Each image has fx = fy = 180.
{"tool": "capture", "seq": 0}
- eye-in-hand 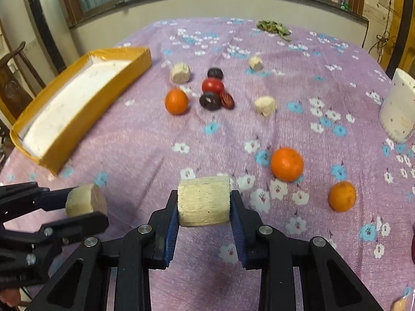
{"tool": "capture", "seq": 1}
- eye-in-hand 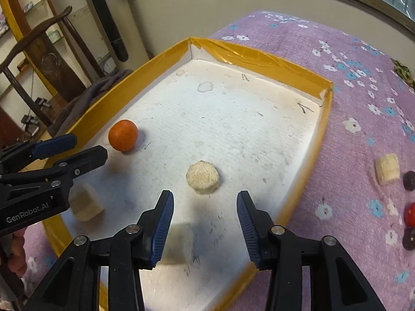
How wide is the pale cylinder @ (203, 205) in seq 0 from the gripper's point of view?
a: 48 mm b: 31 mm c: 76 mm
b

